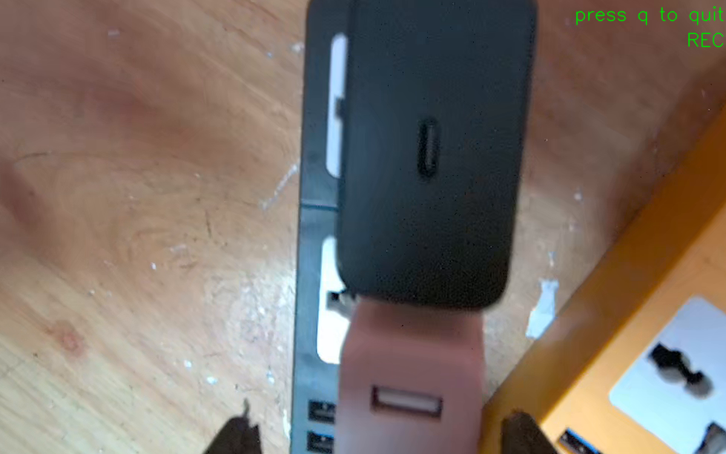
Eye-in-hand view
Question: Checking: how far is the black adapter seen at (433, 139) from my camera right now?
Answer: Maybe 102 mm.

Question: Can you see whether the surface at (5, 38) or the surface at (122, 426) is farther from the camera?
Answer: The surface at (122, 426) is the farther one.

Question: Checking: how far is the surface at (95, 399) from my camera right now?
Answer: About 205 mm.

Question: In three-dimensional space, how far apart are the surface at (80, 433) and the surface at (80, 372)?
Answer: Around 25 mm.

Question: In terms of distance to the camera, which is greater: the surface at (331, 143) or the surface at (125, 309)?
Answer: My answer is the surface at (125, 309).

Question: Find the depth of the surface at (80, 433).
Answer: Roughly 211 mm from the viewpoint.

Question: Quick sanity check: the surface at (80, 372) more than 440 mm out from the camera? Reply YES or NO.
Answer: NO.

